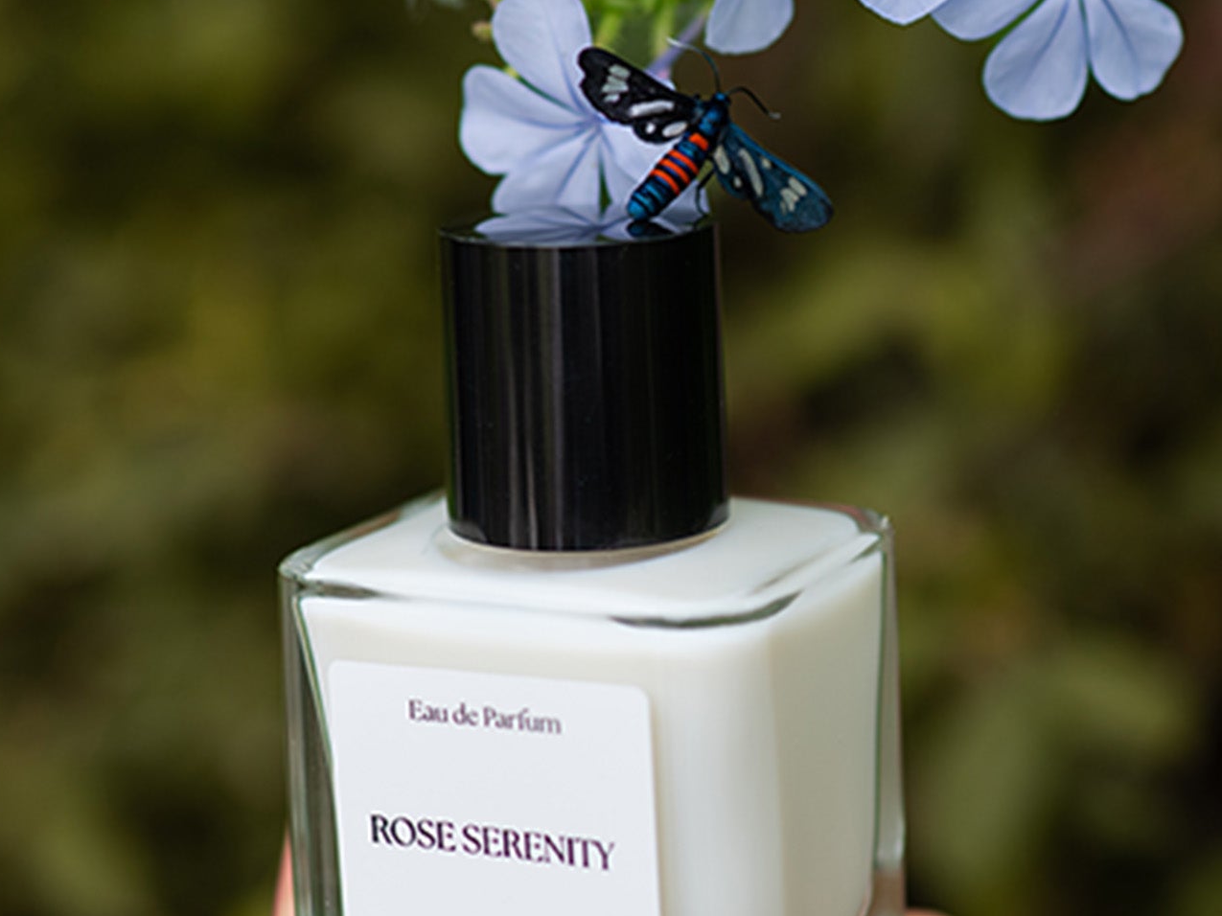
The distance from the camera to the black bottle cap seen at (582, 384) is 256 millimetres.
The image puts the perfume bottle seen at (591, 742) at a depth of 249 millimetres.
The true width of the black bottle cap seen at (582, 384) is 25 millimetres.
